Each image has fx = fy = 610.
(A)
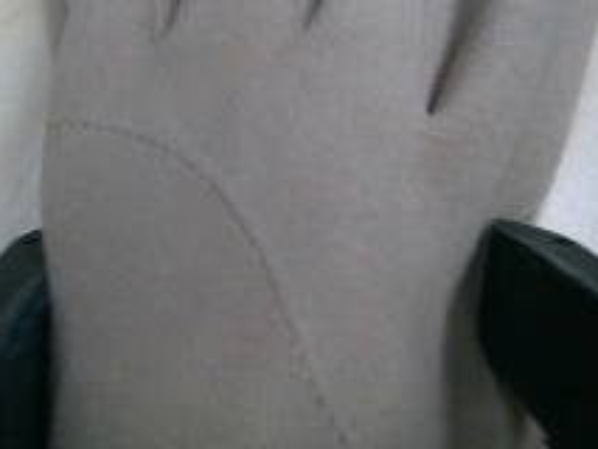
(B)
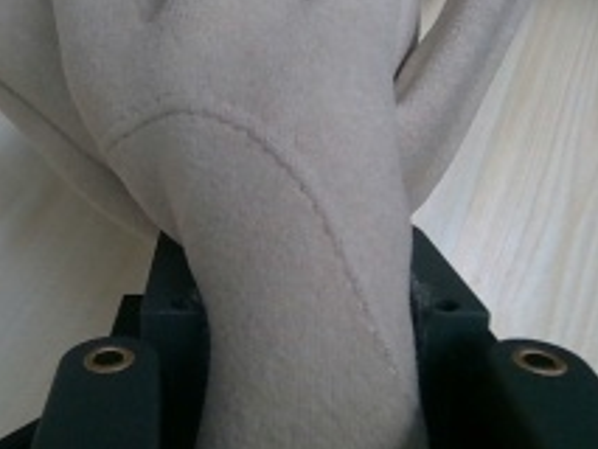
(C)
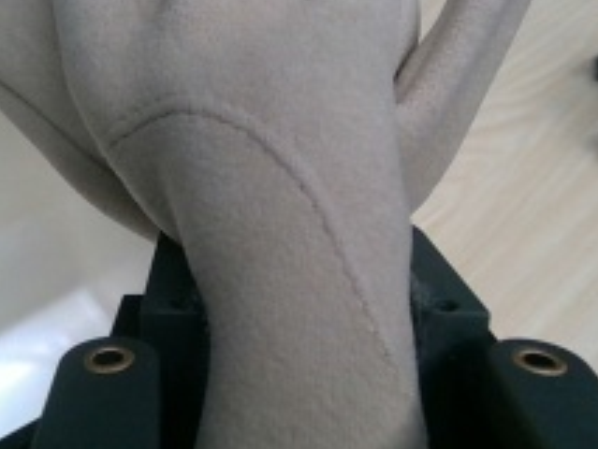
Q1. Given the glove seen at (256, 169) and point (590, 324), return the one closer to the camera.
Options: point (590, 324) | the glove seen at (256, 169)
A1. the glove seen at (256, 169)

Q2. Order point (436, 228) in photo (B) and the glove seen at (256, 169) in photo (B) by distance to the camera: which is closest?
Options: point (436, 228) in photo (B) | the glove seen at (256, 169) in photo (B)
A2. the glove seen at (256, 169) in photo (B)

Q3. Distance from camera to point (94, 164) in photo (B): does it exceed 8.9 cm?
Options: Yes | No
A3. Yes

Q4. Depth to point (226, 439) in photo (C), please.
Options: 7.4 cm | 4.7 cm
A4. 7.4 cm

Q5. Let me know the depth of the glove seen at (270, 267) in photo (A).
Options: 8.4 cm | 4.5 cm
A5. 8.4 cm

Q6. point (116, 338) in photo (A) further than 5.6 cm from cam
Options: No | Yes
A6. Yes

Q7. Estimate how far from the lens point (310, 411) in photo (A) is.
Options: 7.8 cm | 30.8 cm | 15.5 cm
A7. 7.8 cm

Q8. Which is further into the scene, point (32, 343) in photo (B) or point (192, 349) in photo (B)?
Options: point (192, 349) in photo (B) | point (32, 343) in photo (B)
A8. point (32, 343) in photo (B)

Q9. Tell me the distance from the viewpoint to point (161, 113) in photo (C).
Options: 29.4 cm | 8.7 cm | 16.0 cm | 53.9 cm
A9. 8.7 cm

